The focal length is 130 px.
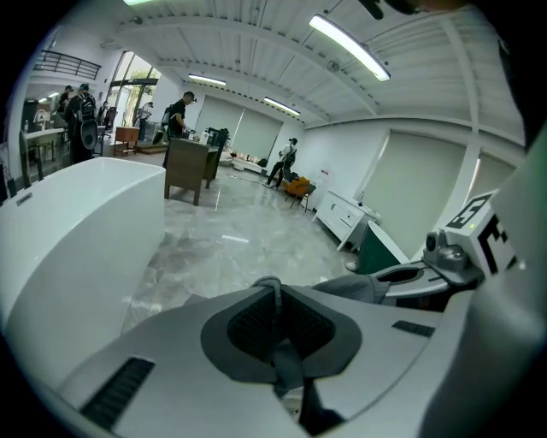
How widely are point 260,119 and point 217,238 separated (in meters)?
5.013

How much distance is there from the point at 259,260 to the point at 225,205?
1062 millimetres

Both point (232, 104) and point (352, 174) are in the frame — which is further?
point (232, 104)

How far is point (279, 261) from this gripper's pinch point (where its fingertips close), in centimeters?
120.3

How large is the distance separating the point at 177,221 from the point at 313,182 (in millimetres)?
3272

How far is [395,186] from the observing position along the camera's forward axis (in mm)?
1856

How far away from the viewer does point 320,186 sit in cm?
333.7

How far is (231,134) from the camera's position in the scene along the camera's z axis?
4.291 meters

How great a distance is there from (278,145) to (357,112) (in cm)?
316.7

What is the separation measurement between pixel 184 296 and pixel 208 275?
0.748 ft

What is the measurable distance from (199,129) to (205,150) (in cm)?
439.1

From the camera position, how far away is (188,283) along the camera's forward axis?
69.2cm

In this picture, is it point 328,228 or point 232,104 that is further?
point 232,104

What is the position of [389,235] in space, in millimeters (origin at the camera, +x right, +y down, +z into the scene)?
(1964, 264, 1839)

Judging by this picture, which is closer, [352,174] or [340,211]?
[340,211]

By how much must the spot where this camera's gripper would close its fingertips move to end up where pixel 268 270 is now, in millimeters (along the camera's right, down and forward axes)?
(-78, 389, 987)

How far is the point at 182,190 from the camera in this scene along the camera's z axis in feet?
5.516

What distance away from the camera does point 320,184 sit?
3302mm

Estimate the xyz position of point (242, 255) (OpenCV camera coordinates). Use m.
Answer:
(-0.312, 0.315, 1.129)

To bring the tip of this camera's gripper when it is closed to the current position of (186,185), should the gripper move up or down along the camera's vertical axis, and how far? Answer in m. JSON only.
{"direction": "up", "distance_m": 0.478}

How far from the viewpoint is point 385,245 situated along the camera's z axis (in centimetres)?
120.7

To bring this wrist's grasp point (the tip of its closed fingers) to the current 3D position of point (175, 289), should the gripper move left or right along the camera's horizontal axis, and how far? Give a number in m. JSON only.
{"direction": "left", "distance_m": 0.626}

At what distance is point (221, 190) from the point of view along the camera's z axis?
227.9cm

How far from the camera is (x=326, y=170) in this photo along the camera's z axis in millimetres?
3446

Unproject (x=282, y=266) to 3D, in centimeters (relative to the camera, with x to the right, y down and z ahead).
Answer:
(5.5, 44.4, 121.1)

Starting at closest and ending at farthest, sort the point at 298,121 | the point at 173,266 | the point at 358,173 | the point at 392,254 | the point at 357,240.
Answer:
1. the point at 173,266
2. the point at 392,254
3. the point at 357,240
4. the point at 358,173
5. the point at 298,121

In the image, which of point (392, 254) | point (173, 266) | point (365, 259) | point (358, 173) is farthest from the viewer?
point (358, 173)
